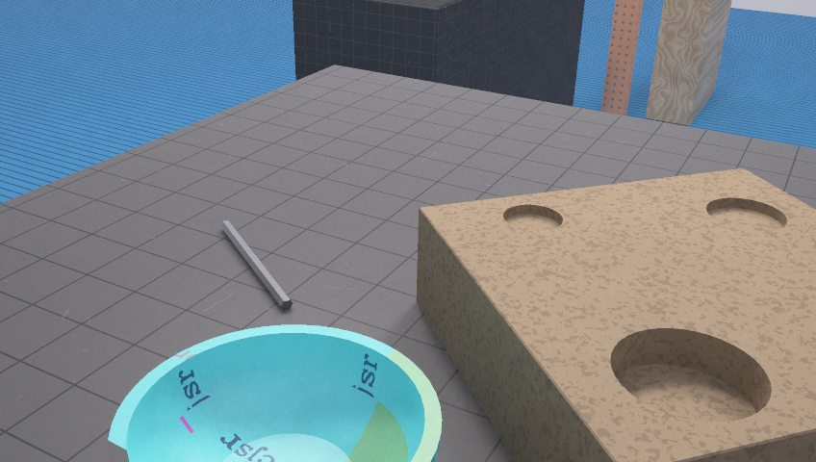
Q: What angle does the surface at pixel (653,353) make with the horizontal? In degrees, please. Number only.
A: 90
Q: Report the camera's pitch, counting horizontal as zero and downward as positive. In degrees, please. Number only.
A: 27
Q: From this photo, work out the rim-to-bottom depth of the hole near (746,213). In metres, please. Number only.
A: 0.004
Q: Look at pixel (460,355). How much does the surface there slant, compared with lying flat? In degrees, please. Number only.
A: 90
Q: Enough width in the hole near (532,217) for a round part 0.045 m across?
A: no
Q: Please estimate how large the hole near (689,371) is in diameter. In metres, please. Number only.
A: 0.043
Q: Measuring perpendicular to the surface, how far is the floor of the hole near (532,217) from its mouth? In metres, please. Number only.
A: 0.004
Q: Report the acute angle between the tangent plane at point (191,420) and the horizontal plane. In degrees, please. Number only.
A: 45
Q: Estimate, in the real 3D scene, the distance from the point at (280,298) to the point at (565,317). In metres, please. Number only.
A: 0.128
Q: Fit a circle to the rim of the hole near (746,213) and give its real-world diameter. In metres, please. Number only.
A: 0.030
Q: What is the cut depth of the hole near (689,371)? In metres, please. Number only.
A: 0.013
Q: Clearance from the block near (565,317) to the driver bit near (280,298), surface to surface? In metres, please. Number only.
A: 0.050
